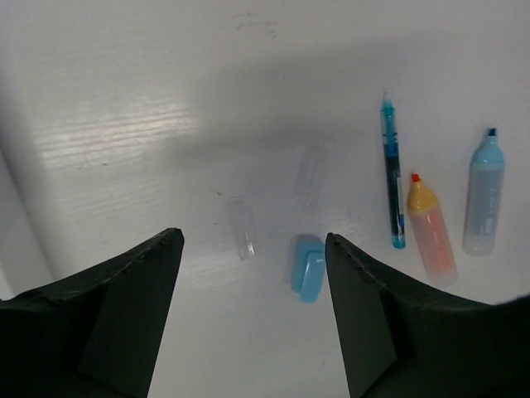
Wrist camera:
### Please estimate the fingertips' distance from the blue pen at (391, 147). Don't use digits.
one hundred forty-five millimetres

